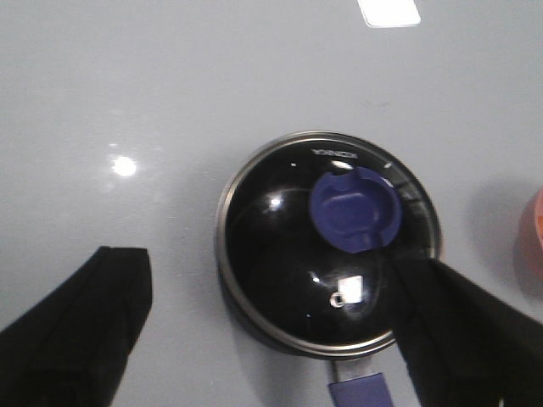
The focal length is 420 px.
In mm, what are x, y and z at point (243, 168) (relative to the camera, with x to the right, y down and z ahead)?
(-22, -14, 322)

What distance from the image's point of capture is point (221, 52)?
47.9cm

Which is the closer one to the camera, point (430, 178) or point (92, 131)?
point (92, 131)

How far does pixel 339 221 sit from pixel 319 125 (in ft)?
0.700

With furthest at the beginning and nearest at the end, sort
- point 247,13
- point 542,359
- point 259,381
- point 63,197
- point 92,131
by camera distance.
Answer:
point 247,13
point 92,131
point 63,197
point 259,381
point 542,359

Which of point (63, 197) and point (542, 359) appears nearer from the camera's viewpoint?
point (542, 359)

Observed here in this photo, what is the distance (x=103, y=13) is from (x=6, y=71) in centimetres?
12.2

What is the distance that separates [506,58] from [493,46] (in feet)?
0.077

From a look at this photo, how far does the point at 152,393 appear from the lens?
329 mm

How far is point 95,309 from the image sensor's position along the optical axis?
87 millimetres

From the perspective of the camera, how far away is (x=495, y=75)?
21.07 inches

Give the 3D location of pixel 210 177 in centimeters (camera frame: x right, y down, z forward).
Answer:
(-6.0, -0.9, 41.2)

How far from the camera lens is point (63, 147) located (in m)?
0.400

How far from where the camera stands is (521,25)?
58.5 cm

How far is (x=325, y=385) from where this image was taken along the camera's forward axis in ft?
1.157

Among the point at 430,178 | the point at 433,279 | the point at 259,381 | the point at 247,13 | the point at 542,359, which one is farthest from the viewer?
the point at 247,13

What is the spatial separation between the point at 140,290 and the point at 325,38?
0.470m

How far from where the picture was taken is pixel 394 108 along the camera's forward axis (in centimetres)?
48.6

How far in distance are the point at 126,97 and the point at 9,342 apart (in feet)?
1.280

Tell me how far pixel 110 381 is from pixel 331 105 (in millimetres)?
423

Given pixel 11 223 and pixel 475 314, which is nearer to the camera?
pixel 475 314

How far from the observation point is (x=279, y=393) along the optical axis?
1.130ft

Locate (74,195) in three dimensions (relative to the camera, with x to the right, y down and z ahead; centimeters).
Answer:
(-18.0, 0.8, 38.3)
